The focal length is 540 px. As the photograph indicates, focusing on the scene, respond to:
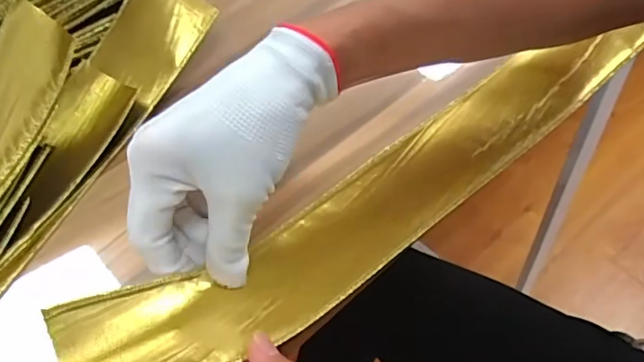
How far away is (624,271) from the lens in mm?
1189

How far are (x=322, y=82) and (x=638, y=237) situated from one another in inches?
48.47

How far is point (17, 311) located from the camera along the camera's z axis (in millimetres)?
294

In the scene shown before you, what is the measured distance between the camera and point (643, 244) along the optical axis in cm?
123.7

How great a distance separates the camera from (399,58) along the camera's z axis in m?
0.296

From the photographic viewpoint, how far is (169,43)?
390 millimetres

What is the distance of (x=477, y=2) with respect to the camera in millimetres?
289

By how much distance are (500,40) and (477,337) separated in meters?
0.321

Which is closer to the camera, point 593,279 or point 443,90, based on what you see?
point 443,90

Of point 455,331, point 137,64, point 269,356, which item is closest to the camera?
point 269,356

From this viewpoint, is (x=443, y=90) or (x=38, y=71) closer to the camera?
(x=38, y=71)

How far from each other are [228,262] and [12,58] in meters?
0.177

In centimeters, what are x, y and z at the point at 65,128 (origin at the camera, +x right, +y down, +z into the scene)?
(-17.0, -3.4, 36.1)

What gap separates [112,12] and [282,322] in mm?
271

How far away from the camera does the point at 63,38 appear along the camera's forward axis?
309mm

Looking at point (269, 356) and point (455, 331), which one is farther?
point (455, 331)

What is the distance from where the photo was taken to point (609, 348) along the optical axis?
18.32 inches

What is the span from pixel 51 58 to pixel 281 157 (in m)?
0.149

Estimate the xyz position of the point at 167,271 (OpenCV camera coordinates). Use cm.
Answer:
(-7.9, 4.7, 27.4)

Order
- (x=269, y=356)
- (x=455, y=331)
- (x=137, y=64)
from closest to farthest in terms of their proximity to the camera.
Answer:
(x=269, y=356), (x=137, y=64), (x=455, y=331)

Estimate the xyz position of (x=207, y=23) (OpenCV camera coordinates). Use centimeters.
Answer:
(-8.2, -11.1, 39.9)

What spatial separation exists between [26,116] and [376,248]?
0.700 ft

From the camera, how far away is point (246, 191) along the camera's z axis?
10.26 inches
